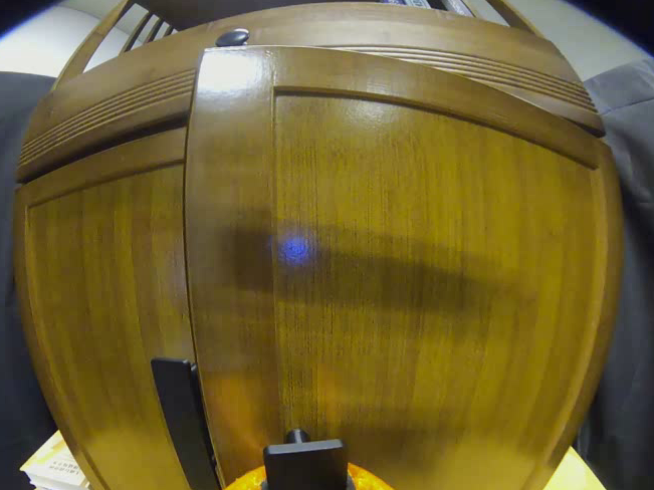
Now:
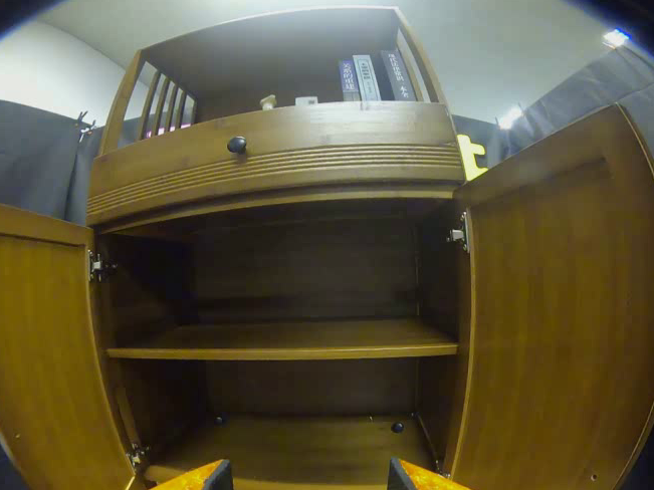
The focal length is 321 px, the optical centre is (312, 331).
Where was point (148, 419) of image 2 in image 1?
hidden
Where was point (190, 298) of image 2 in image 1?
hidden
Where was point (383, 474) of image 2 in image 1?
out of view
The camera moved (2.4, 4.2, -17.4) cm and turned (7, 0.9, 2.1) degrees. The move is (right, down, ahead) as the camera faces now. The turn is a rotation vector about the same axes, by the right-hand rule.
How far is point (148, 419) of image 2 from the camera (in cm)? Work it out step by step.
Same point in image 1: hidden, so can't triangulate
Depth by eye ≈ 55.6 cm
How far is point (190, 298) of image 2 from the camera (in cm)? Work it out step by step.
Same point in image 1: hidden, so can't triangulate
Depth by eye ≈ 73.0 cm
